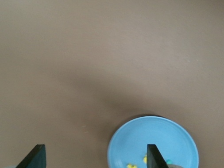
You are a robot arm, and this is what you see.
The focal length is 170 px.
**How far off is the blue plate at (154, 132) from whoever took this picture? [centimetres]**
39.4 cm, roughly.

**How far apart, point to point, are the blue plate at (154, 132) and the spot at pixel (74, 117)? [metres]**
approx 0.195 m

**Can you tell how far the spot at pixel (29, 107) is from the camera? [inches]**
17.2 in or so.

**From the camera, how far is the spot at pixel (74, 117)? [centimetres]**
Somewhere near 42.3 cm.

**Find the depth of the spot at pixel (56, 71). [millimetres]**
Maybe 418 mm.

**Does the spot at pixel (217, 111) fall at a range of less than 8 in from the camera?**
no

